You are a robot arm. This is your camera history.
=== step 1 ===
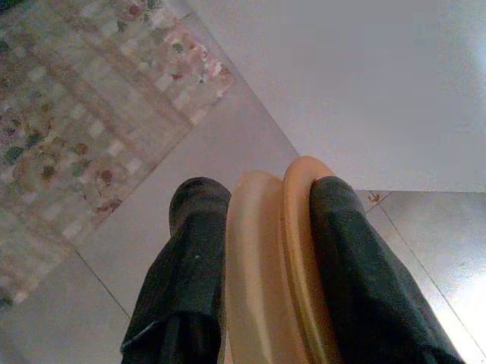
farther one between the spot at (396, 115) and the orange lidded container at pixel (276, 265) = the spot at (396, 115)
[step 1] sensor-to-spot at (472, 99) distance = 9 inches
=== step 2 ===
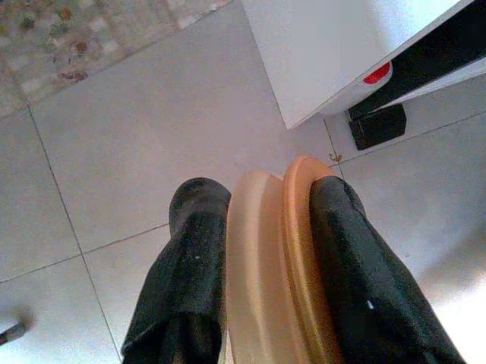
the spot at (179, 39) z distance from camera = 26 inches
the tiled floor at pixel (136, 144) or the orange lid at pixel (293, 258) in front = the orange lid
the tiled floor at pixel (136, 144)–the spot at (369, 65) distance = 20 inches
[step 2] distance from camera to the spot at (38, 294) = 26 inches
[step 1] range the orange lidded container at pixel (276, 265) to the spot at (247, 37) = 20 inches
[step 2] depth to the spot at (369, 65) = 12 inches
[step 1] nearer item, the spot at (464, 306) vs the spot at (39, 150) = the spot at (39, 150)
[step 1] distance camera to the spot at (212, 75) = 26 inches
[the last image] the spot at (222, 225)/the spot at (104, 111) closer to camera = the spot at (222, 225)
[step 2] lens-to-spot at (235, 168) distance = 26 inches
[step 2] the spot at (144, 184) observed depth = 26 inches
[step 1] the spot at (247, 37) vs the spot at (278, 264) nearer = the spot at (278, 264)
